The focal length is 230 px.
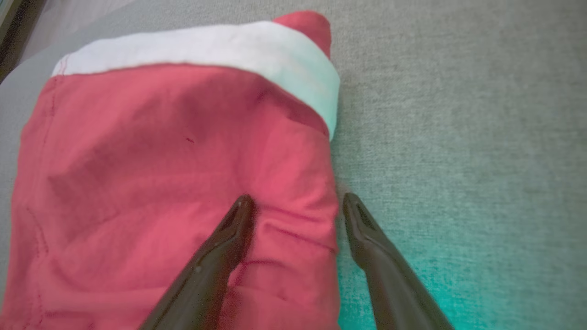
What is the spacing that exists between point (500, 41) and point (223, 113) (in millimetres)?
124

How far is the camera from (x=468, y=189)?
86 mm

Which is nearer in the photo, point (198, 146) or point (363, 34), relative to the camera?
point (198, 146)

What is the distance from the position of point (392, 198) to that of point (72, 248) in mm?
142

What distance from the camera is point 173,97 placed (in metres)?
0.085

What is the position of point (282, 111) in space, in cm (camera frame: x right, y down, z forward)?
(-0.5, -2.8, 8.8)

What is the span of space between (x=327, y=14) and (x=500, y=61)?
8.9 cm

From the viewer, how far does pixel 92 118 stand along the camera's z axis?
92mm

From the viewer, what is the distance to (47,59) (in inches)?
10.88

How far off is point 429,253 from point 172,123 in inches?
4.42

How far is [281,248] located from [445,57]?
111 mm

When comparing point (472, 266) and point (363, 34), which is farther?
point (363, 34)

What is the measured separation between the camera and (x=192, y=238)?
94mm

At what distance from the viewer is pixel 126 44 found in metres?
0.097

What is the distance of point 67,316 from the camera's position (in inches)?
3.91

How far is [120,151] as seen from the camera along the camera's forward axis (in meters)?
0.091

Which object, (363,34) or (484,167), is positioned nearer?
(484,167)

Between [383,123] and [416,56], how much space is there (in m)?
0.037

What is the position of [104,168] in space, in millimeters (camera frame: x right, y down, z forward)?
(-79, -6, 93)

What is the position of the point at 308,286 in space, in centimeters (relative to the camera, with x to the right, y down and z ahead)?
(0.5, 3.6, 7.9)

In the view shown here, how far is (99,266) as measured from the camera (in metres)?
0.096
